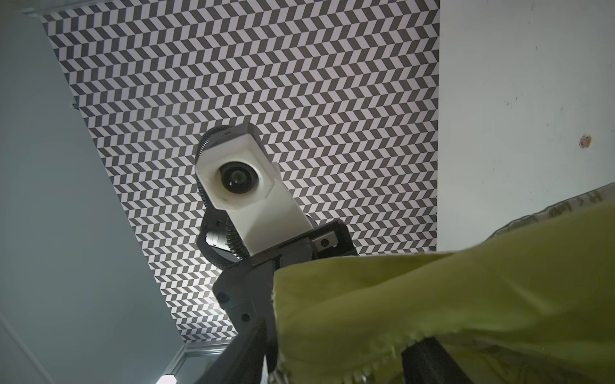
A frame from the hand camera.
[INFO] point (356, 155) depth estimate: 60.0 centimeters
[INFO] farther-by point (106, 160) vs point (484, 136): 27.8 centimeters
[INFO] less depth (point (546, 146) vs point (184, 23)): point (546, 146)
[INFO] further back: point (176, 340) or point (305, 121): point (176, 340)
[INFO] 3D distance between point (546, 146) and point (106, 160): 99.1 centimeters
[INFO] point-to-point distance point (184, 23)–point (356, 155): 51.2 centimeters
